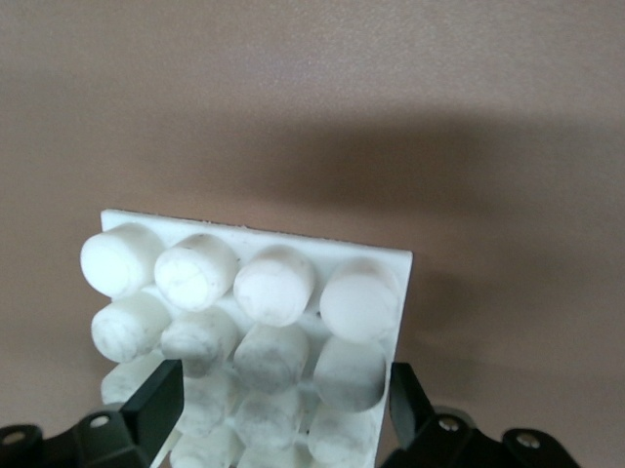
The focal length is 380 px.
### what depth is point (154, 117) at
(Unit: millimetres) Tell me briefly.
Close to 144 mm.

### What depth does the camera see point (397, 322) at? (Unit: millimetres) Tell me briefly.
About 146 mm from the camera.

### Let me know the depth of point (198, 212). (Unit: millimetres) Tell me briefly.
Roughly 153 mm from the viewpoint.

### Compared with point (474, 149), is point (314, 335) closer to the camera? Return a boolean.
false

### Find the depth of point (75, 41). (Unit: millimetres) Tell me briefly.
Roughly 140 mm from the viewpoint.

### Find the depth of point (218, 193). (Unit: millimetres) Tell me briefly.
149 mm from the camera.

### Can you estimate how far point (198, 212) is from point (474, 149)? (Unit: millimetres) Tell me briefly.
Around 106 mm, point to point.

